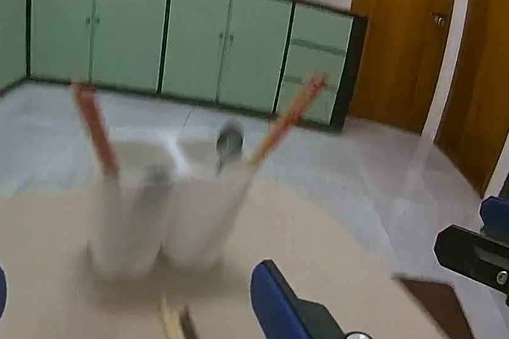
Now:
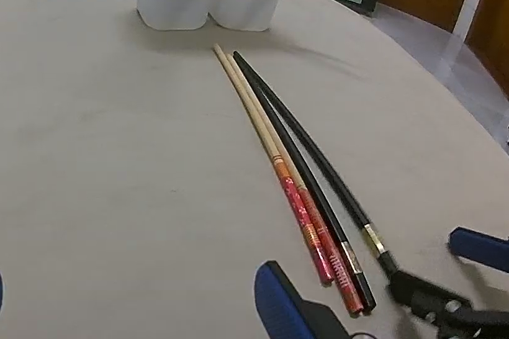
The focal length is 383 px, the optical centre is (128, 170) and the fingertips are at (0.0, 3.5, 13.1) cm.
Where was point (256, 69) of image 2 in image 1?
[201, 334]
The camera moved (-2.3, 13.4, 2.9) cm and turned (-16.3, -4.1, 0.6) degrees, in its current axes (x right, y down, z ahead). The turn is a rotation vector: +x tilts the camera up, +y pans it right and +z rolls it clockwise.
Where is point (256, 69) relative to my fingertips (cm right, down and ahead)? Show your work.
Same point in image 1: (201, 334)
Lens distortion: too large to triangulate
Depth by eye ≈ 30.7 cm
Right of the camera ≈ 11.0 cm
Down from the camera ≈ -8.7 cm
Offset = (right, down, depth) - fingertips = (11.0, -8.7, 30.7) - (0.0, 3.5, 13.1) = (11.0, -12.2, 17.6) cm
Between the fingers? no
